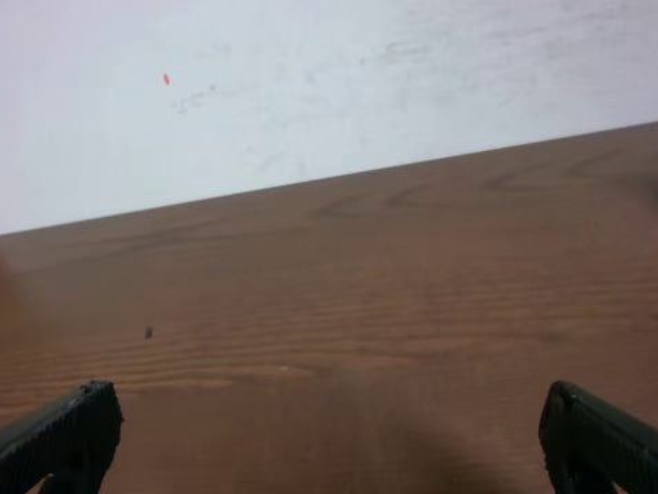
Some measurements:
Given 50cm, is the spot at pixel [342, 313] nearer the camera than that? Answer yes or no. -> yes
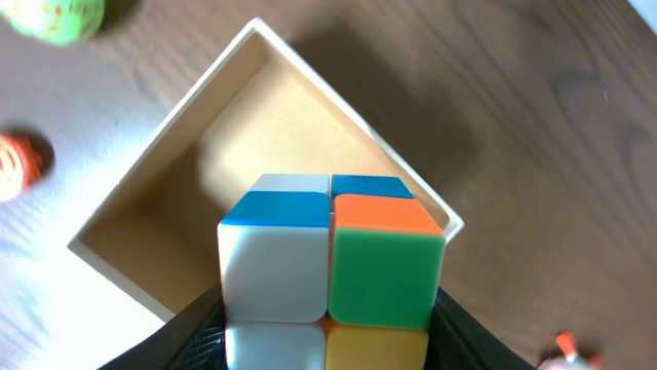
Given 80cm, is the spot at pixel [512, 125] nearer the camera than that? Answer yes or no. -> yes
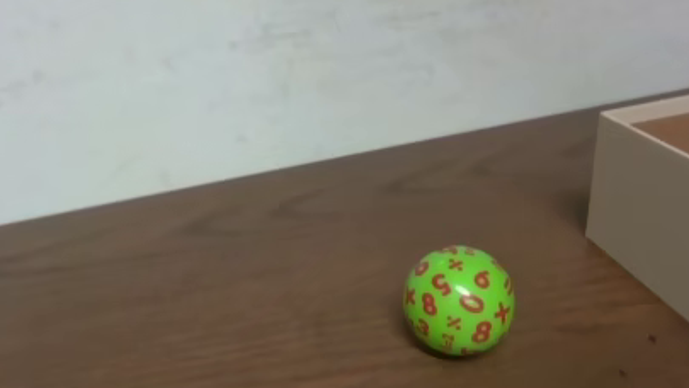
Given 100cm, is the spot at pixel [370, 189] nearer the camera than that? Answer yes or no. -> yes
